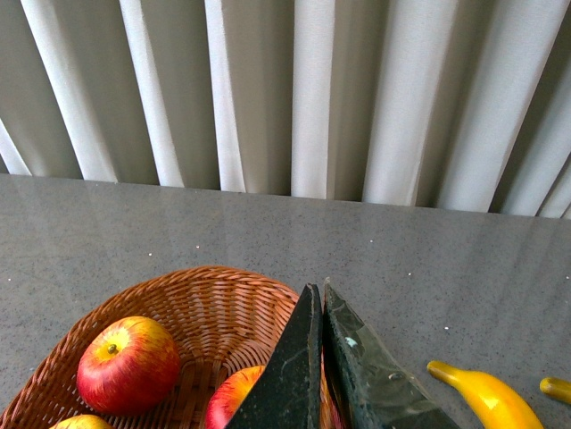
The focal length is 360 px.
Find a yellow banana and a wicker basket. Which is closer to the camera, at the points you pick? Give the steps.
Yellow banana: at (496, 404), depth ~ 29.5 cm
Wicker basket: at (225, 315), depth ~ 37.0 cm
Comparison: 29.5 < 37.0
Closer: yellow banana
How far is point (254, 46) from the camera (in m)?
0.495
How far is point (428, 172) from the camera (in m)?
0.612
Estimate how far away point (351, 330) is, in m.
0.078
